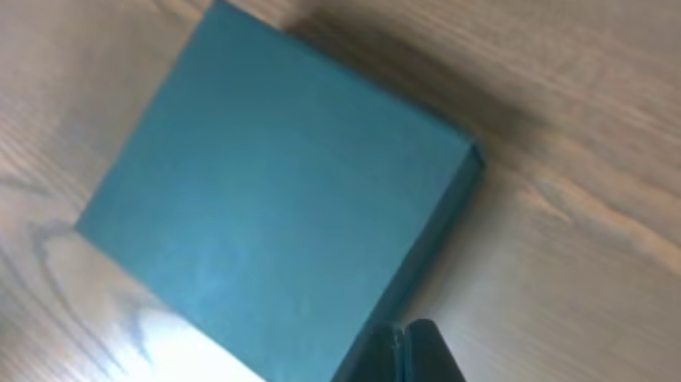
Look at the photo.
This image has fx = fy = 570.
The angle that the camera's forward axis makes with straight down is 20°.
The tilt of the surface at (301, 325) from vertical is 89°.
